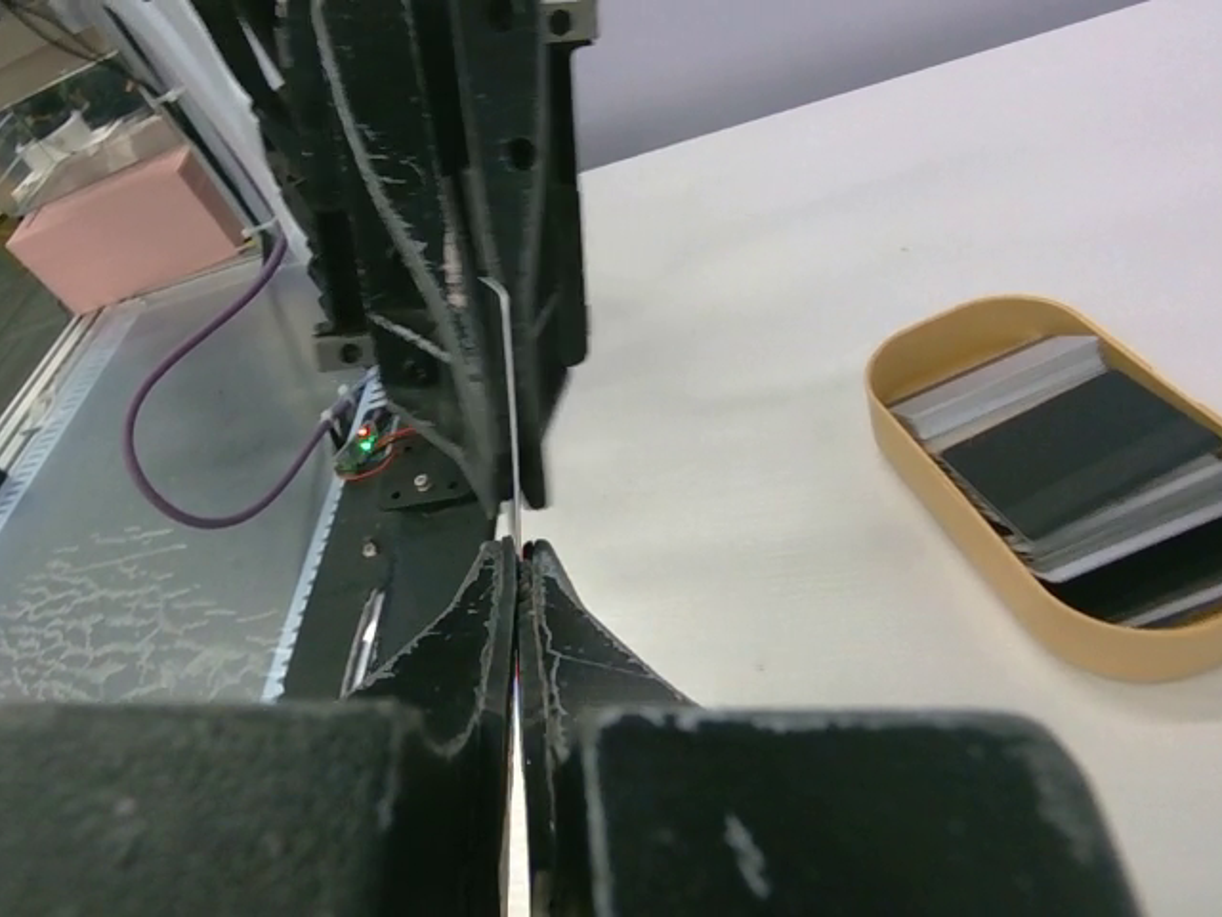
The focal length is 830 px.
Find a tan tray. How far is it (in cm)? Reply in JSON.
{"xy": [993, 323], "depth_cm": 40.9}
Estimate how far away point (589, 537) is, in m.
0.457
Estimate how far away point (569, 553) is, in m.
0.454
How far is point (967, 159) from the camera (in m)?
0.551
